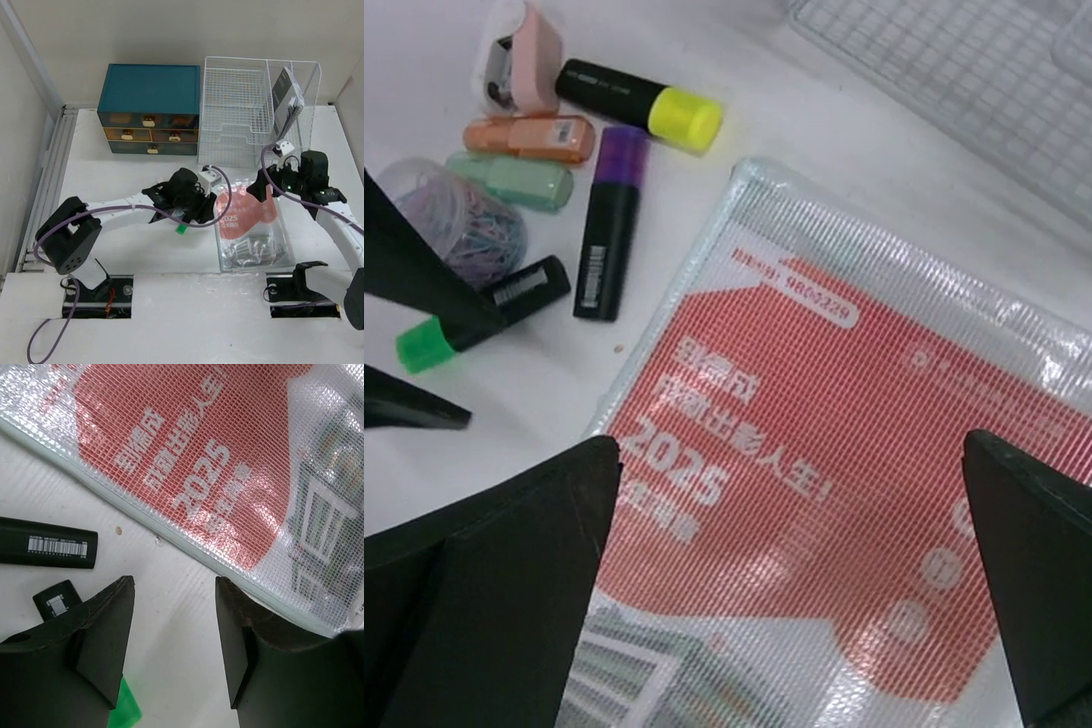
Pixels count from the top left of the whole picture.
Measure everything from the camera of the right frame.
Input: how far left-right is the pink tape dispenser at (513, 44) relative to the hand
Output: 16.1 centimetres left
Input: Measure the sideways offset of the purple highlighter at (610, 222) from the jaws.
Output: 9.9 centimetres left
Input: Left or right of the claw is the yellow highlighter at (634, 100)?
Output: left
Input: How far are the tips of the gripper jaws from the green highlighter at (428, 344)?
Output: 27.3 centimetres
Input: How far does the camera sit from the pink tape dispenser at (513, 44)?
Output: 33.4 centimetres
